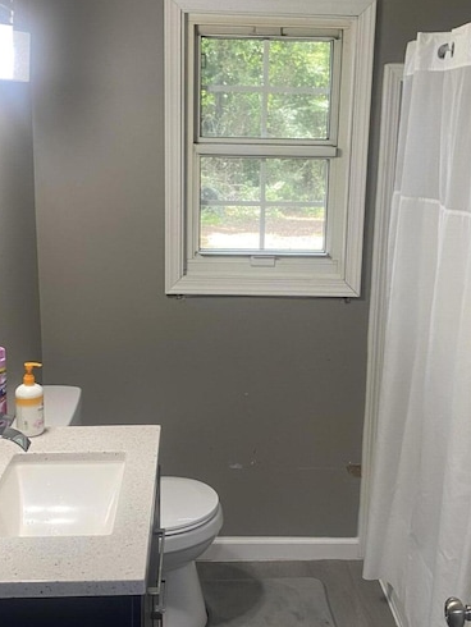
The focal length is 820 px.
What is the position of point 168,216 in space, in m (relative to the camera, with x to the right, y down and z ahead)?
(-0.24, -0.34, 2.89)

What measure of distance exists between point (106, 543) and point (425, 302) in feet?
4.01

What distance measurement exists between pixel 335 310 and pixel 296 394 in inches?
13.7

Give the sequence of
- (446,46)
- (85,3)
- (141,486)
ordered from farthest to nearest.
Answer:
(85,3), (446,46), (141,486)

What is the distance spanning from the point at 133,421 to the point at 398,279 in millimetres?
1126

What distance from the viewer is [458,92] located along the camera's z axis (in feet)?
6.99

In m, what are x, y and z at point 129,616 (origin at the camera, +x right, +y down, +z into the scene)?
(-0.19, 0.55, 1.51)

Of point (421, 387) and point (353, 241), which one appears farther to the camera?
point (353, 241)

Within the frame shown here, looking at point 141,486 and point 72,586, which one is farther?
point 141,486

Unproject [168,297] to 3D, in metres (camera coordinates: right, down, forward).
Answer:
(-0.24, -0.06, 2.96)

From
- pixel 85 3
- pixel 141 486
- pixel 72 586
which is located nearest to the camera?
pixel 72 586

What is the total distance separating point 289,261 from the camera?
3.01 m

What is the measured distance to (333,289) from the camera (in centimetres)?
297

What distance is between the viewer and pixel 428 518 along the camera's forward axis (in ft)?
7.61

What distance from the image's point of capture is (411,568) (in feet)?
8.13

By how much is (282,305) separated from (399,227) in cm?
60

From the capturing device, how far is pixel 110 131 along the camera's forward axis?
2.84 meters

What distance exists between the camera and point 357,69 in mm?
2805

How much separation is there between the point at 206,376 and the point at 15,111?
3.73 feet

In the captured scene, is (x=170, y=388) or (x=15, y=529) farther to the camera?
(x=170, y=388)

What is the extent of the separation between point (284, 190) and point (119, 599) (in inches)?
71.8

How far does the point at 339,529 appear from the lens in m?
3.21

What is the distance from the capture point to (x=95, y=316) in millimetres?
2959
